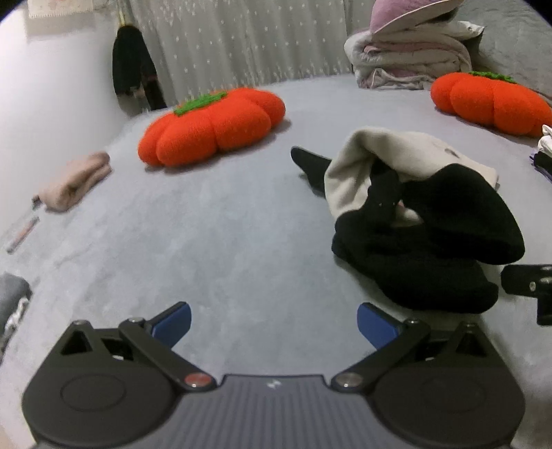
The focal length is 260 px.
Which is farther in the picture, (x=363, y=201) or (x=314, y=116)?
(x=314, y=116)

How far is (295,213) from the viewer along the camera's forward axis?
317 millimetres

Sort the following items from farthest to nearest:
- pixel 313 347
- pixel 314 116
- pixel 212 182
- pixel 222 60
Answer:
pixel 222 60 > pixel 314 116 > pixel 212 182 > pixel 313 347

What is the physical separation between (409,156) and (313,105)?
25.79 inches

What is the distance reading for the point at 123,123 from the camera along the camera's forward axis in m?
2.10

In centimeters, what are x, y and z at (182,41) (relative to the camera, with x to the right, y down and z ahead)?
(-88.6, -194.2, 180.5)

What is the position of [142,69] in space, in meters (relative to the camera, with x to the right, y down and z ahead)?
(-1.246, -1.645, 1.795)

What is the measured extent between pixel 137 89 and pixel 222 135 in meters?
2.27

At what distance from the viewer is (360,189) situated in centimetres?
23.5

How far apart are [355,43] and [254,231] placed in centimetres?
92.7

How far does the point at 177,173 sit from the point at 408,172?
45.5 centimetres

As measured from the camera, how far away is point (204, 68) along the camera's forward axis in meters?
2.01

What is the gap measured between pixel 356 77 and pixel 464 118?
0.57 meters

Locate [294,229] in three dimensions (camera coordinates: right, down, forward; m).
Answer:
(0.023, -0.016, 0.294)

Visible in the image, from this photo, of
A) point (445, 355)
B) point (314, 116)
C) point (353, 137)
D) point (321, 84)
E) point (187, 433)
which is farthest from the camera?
point (321, 84)

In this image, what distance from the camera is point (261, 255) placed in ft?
0.90

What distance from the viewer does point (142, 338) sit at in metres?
0.08

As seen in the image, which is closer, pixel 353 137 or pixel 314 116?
pixel 353 137

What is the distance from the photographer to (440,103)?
1.674 ft

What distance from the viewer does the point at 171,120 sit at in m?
0.54

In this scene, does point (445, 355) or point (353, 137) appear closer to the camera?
point (445, 355)

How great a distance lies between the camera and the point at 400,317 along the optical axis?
0.18 metres

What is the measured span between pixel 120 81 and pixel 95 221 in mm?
2285
